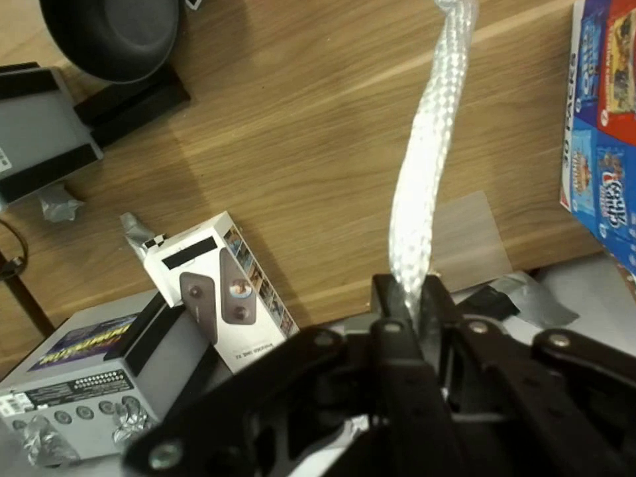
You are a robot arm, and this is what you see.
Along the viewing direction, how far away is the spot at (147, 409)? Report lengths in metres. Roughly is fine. ~0.60 metres
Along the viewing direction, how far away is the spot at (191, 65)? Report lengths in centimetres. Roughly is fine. ~62 centimetres
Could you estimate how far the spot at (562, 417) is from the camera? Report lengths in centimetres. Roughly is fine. ~9 centimetres
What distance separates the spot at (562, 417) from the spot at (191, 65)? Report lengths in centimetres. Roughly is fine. ~62 centimetres
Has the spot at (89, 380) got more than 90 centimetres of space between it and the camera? no
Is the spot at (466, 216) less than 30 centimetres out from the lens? no
